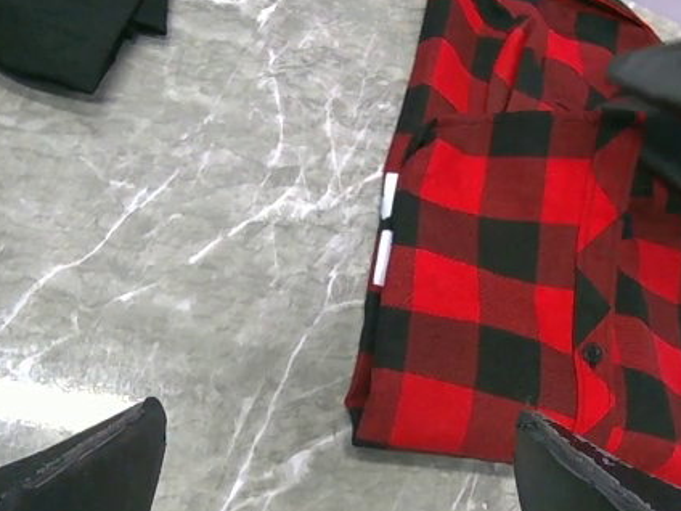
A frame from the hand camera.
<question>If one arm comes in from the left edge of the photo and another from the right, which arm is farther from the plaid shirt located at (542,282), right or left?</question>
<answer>Left</answer>
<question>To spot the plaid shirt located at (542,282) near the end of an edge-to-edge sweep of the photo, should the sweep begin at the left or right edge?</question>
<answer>Left</answer>
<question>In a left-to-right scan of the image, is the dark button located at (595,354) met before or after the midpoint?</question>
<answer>After</answer>
